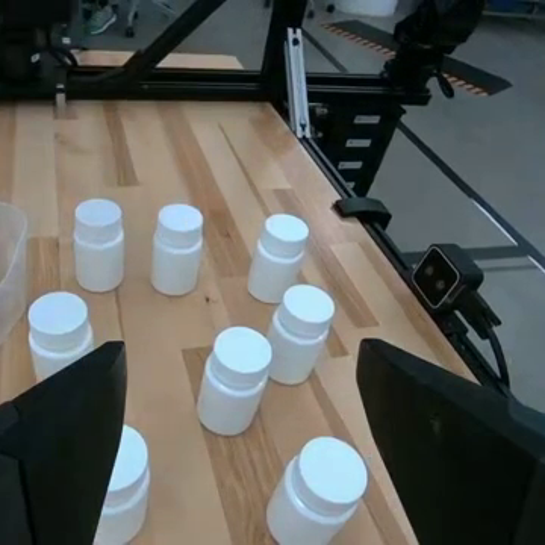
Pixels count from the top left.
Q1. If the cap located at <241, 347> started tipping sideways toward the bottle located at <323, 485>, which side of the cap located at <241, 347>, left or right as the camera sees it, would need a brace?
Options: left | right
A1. right

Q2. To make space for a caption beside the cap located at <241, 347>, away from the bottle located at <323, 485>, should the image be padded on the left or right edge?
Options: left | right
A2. left

